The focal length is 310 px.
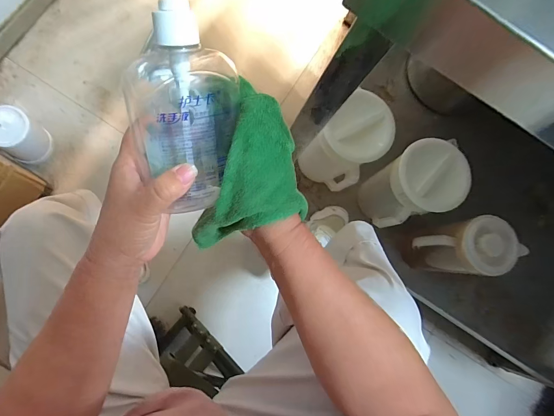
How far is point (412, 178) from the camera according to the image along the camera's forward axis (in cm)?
63.6

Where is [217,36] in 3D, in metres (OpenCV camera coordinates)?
(-0.207, -0.574, 1.072)

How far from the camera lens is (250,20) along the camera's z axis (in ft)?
3.526

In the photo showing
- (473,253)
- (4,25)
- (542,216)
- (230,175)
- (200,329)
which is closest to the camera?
(230,175)

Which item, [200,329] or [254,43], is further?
[254,43]

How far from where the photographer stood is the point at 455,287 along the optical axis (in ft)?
2.843

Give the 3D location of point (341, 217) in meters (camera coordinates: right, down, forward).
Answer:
(0.146, 0.025, 0.753)

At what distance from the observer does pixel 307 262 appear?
0.274m

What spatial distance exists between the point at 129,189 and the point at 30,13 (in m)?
1.088

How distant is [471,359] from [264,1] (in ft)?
4.617

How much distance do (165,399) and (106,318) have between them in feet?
0.654

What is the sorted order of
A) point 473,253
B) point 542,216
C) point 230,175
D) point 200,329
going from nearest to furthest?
point 230,175 → point 473,253 → point 200,329 → point 542,216

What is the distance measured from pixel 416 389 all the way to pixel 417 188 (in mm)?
433

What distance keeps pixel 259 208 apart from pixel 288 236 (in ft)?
0.132

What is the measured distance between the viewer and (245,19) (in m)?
1.076

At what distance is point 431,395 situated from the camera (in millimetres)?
274

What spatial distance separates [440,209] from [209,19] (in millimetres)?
945

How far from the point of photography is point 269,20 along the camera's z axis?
3.510 ft

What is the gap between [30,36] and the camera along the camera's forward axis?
919 mm

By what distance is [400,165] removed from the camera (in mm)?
644

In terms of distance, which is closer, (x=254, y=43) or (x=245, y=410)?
(x=245, y=410)

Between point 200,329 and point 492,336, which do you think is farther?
point 492,336

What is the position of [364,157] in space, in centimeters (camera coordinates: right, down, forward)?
(16.5, -9.3, 63.3)
